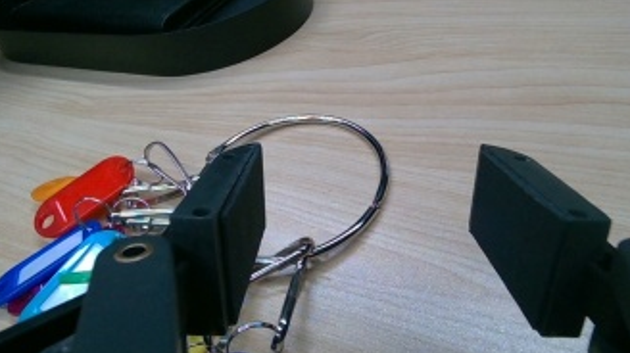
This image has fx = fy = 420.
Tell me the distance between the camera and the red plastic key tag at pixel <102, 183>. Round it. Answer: 18cm
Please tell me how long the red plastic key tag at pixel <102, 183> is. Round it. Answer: 5cm
